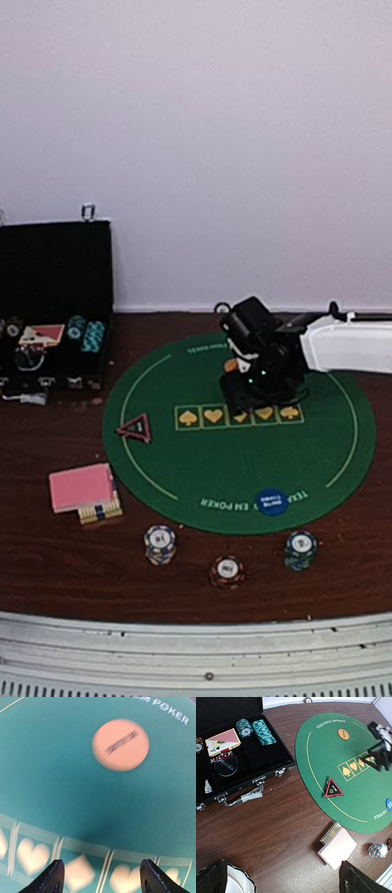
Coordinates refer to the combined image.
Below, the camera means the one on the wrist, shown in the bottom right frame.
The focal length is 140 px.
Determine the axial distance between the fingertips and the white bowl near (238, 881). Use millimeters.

approx. 76 mm

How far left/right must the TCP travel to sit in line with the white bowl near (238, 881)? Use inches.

3.3 in to the left

